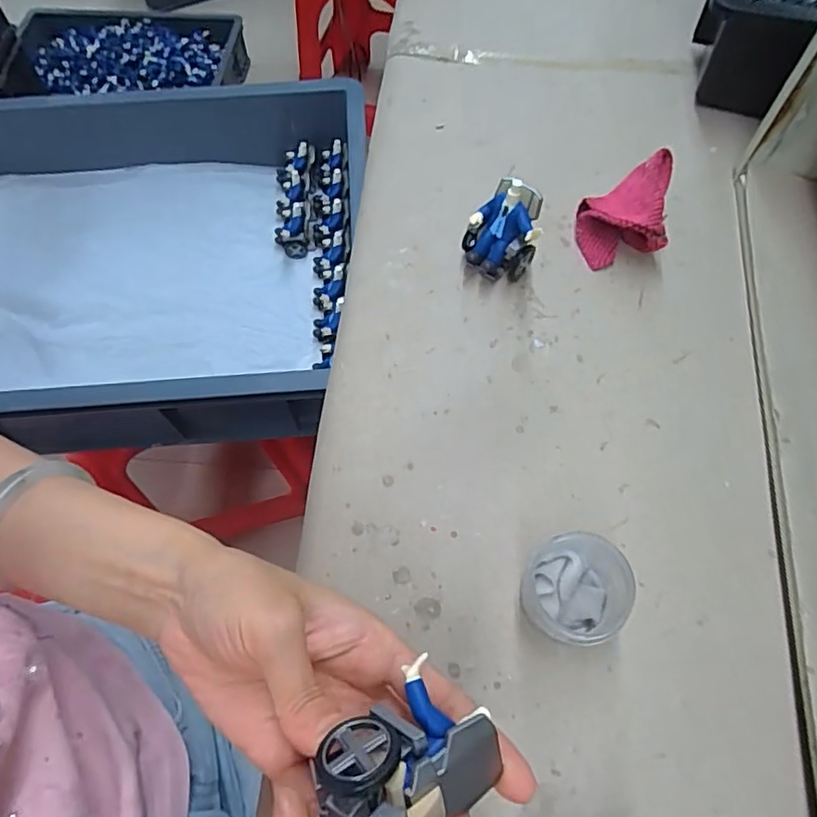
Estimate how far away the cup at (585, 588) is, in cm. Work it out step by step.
Endpoints: (519, 588), (635, 588)
True size ≈ 6.2 cm
Size in the image = 635 - 519 = 116 px
Focal length ≈ 590 px
Depth = focal length × true size / size in the image = 590 × 6.2 / 116 = 31.5 cm
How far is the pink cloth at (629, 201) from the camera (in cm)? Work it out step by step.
Endpoints: (574, 232), (673, 167)
True size ≈ 8.6 cm
Size in the image = √((673 - 574)² + (232 - 167)²) = 118 px
Depth = focal length × true size / size in the image = 590 × 8.6 / 118 = 43.0 cm
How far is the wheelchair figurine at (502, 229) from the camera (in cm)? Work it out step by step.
Endpoints: (521, 180), (488, 277)
True size ≈ 7.2 cm
Size in the image = √((521 - 488)² + (277 - 180)²) = 102 px
Depth = focal length × true size / size in the image = 590 × 7.2 / 102 = 41.6 cm
